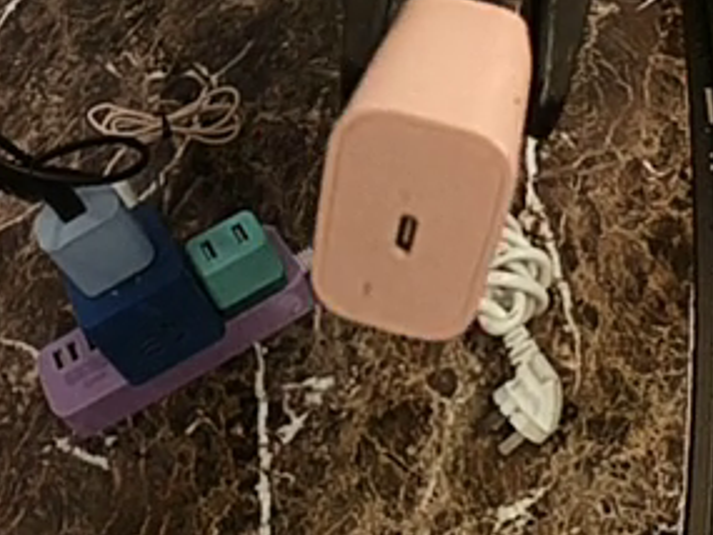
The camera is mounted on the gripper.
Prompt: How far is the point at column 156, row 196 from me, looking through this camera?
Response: around 0.55 metres

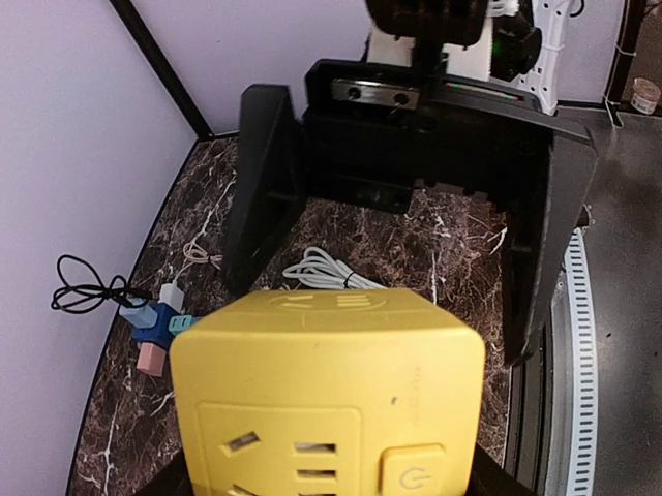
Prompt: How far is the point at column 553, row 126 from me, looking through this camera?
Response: around 0.10 metres

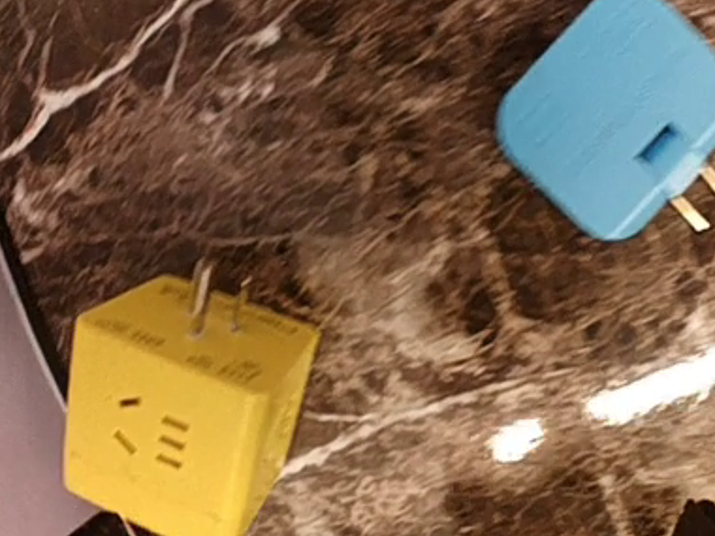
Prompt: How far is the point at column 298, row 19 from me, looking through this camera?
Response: around 0.20 metres

